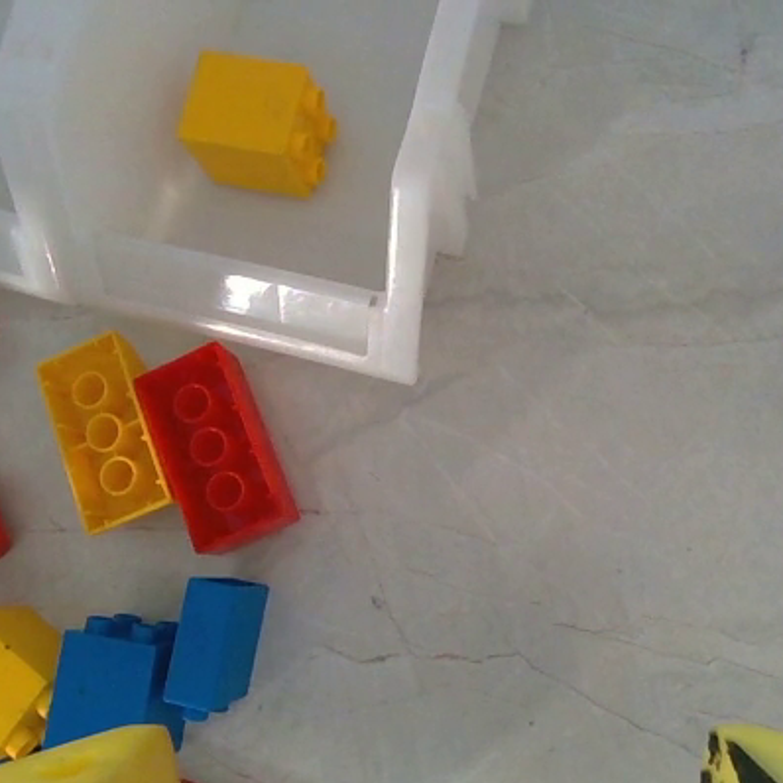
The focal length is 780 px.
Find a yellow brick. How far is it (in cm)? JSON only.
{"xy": [258, 122], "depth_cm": 25.0}
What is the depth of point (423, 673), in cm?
25.5
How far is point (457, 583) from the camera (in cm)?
25.8
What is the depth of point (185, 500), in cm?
25.1
